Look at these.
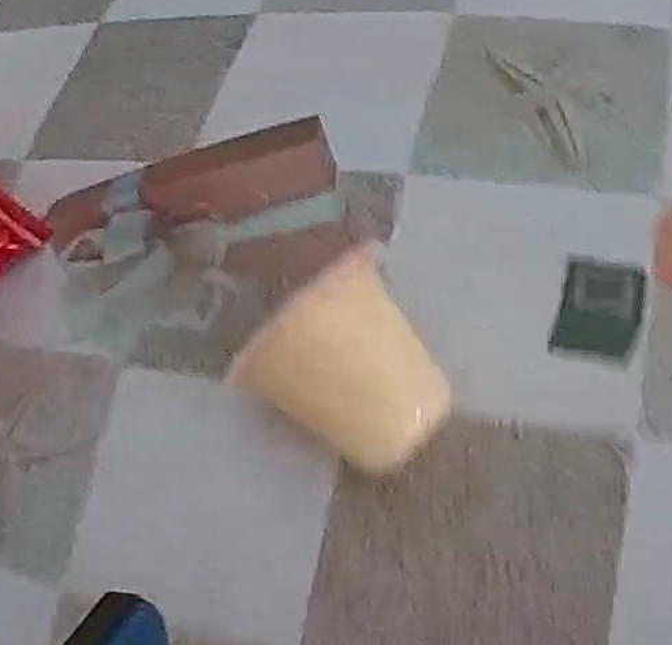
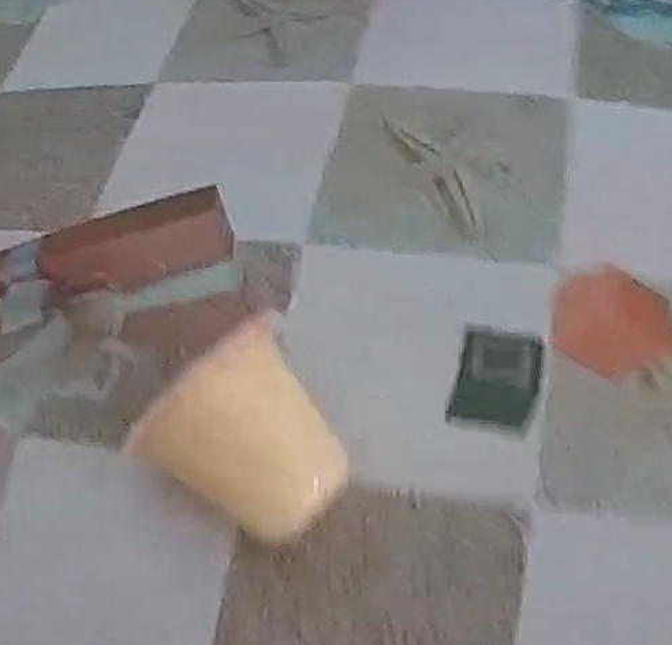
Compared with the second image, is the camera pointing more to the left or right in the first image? left
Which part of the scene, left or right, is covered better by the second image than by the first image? right
